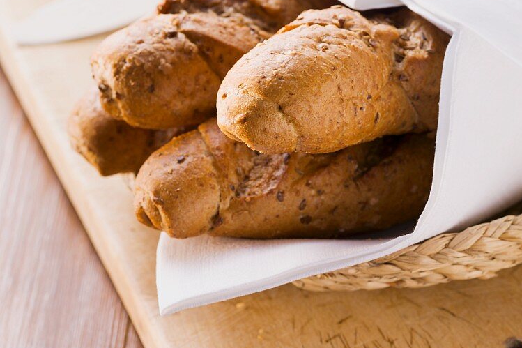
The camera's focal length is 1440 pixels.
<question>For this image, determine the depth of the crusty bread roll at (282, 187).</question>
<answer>514 mm from the camera.</answer>
